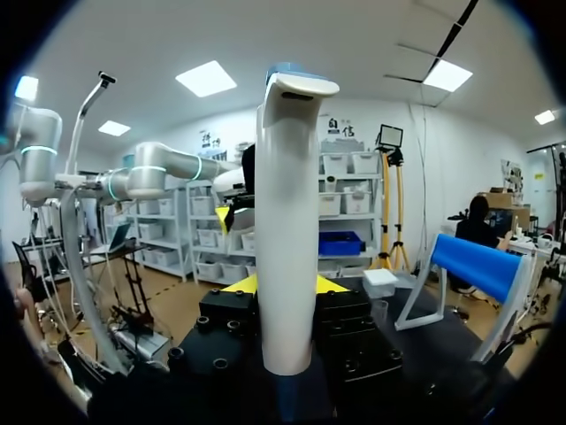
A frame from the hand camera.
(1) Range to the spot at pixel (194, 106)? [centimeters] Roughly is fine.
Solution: Roughly 238 cm.
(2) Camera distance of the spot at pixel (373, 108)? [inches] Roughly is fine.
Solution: About 88 in from the camera.
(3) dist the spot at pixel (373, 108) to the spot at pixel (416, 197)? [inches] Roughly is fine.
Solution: Looks like 56 in.
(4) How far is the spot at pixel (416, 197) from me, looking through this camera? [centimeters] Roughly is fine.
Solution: Approximately 216 cm.
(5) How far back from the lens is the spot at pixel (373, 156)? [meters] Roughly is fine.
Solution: That's 1.77 m.
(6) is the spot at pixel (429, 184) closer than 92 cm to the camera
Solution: nope
